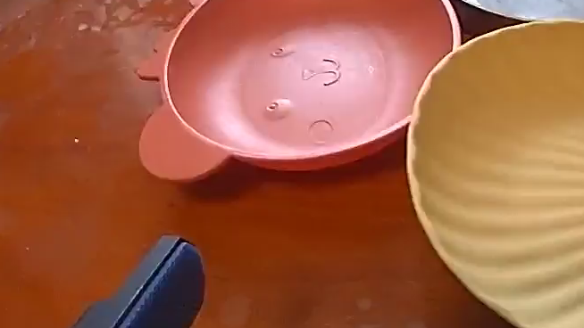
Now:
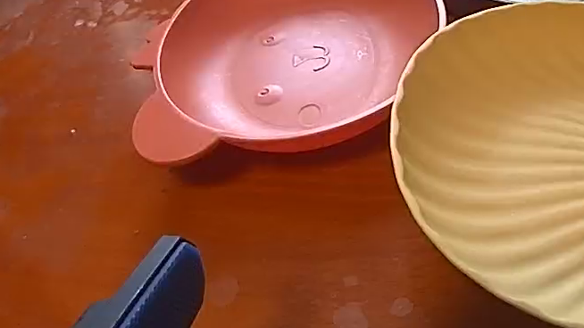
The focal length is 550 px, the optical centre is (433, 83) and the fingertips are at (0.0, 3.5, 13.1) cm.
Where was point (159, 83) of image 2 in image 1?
[166, 96]
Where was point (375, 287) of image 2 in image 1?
[389, 310]
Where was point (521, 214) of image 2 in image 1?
[536, 238]
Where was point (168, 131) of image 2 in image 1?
[176, 146]
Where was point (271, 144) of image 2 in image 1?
[282, 163]
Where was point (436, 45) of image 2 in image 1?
[452, 65]
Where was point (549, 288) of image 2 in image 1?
[564, 315]
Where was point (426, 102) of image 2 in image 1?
[442, 123]
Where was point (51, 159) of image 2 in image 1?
[55, 168]
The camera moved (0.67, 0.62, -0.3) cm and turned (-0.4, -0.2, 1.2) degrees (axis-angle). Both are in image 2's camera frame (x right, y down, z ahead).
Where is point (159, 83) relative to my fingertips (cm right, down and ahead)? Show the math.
In image 1: (166, 96)
Lens distortion: too large to triangulate
Depth ≈ 21.3 cm
Right of the camera ≈ -11.7 cm
Down from the camera ≈ 0.0 cm
From the fingertips = (right, down, depth) - fingertips = (-11.7, 0.0, 21.3) - (0.0, 3.5, 13.1) = (-11.7, -3.5, 8.2) cm
Between the fingers? no
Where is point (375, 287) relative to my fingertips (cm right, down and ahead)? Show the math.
In image 1: (389, 310)
Lens distortion: large, but it has little effect on this depth
Without the rotation = (389, 310) rotated by (0.4, 0.2, -1.2) degrees = (396, 306)
Parallax in x = 396 - 375 = 21 px
Pixels from centre = 396 - 433 = -37 px
Depth = (focal length * move right - pixels from centre * move ahead) / parallax = (550 * 0.67 - (-37) * (-0.3)) / 21 = (368.5 - 11.1) / 21 = 357.4 / 21 = 17.0 cm
Right of the camera ≈ -1.9 cm
Down from the camera ≈ 6.7 cm
From the fingertips = (right, down, depth) - fingertips = (-1.9, 6.7, 17.0) - (0.0, 3.5, 13.1) = (-1.9, 3.2, 3.9) cm
Between the fingers? no
